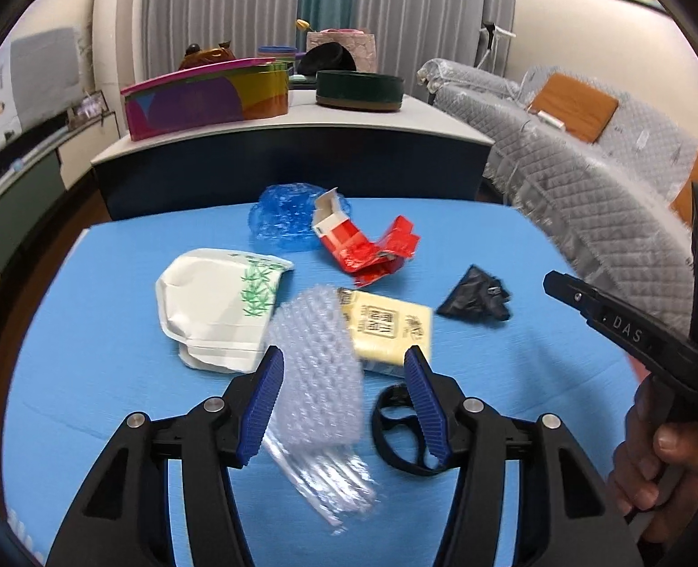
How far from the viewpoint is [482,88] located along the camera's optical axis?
131.0 centimetres

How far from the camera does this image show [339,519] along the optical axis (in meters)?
0.12

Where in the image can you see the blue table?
[80,393]

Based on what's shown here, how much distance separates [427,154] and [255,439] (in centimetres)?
36.6

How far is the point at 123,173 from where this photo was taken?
26.8 cm

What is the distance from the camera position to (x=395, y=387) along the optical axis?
0.17m

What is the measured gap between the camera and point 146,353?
17.8 cm

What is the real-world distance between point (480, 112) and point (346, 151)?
1.10m

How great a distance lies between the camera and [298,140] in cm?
29.9

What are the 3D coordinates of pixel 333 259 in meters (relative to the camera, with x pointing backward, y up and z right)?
(-0.272, 0.023, -0.015)

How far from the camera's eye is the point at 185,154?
280 mm

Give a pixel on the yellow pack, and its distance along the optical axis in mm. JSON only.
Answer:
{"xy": [390, 333], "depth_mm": 186}

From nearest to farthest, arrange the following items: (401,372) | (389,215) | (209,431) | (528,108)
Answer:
1. (209,431)
2. (401,372)
3. (389,215)
4. (528,108)

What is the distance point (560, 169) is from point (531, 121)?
0.29m

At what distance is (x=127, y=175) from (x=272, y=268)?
0.30 m

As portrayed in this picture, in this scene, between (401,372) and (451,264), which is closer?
(401,372)

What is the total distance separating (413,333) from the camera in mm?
187

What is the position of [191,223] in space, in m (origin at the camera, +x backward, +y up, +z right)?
(-0.299, 0.073, -0.193)

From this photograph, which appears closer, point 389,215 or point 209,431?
point 209,431
